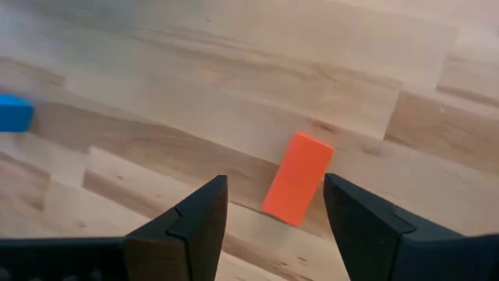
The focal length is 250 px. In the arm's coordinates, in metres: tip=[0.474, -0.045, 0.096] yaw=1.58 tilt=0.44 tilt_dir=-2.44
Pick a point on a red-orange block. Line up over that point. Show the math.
Red-orange block: at (309, 154)
Where the gripper would land: (298, 165)
Offset right in the picture ~ 0.007 m
Offset up in the picture ~ 0.007 m
Picture right, in the arm's axes = (cos(yaw), sin(yaw)) = (cos(1.58), sin(1.58)) = (-0.009, 1.000)
Picture up, in the arm's axes = (-sin(yaw), cos(yaw)) = (-1.000, -0.009)
Move = offset right * picture right + offset up * picture up = 0.007 * (-0.009, 1.000) + 0.007 * (-1.000, -0.009) = (-0.007, 0.007) m
Target = tip + move = (0.474, -0.045) + (-0.007, 0.007) = (0.467, -0.038) m
Distance to move = sqrt((-0.007)**2 + 0.007**2) = 0.010 m
Lined up already (within 0.02 m)? 0.010 < 0.02, so yes
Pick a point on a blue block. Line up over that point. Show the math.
Blue block: at (16, 108)
Where the gripper would land: (298, 165)
Offset right in the picture ~ -0.279 m
Offset up in the picture ~ 0.048 m
Picture right, in the arm's axes = (cos(yaw), sin(yaw)) = (cos(1.58), sin(1.58)) = (-0.009, 1.000)
Picture up, in the arm's axes = (-sin(yaw), cos(yaw)) = (-1.000, -0.009)
Move = offset right * picture right + offset up * picture up = -0.279 * (-0.009, 1.000) + 0.048 * (-1.000, -0.009) = (-0.045, -0.279) m
Target = tip + move = (0.474, -0.045) + (-0.045, -0.279) = (0.429, -0.324) m
Distance to move = sqrt((-0.045)**2 + (-0.279)**2) = 0.283 m
Lined up already (within 0.02 m)? 0.283 >= 0.02, so no
